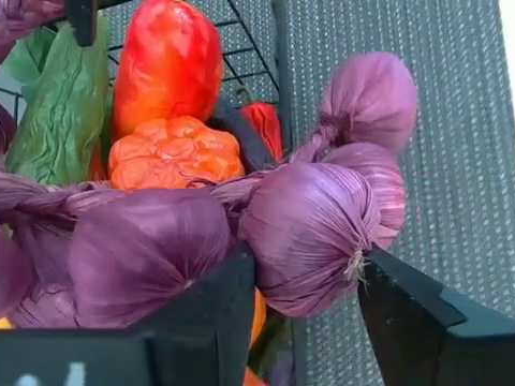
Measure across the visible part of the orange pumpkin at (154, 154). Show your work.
Physical size: about 6.7 cm
Opposite edges: (110, 159), (238, 146)
Size in pixels = sqrt((238 - 110)^2 + (159 - 146)^2) = 129 px
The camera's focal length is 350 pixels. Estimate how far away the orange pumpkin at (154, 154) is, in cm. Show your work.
Depth = focal length * physical size / size in pixels = 350 * 6.7 / 129 = 18.2 cm
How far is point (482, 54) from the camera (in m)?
0.257
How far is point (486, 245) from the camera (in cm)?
24.2
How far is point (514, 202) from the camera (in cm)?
24.1
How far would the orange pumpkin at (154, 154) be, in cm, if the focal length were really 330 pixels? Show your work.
Depth = focal length * physical size / size in pixels = 330 * 6.7 / 129 = 17.1 cm
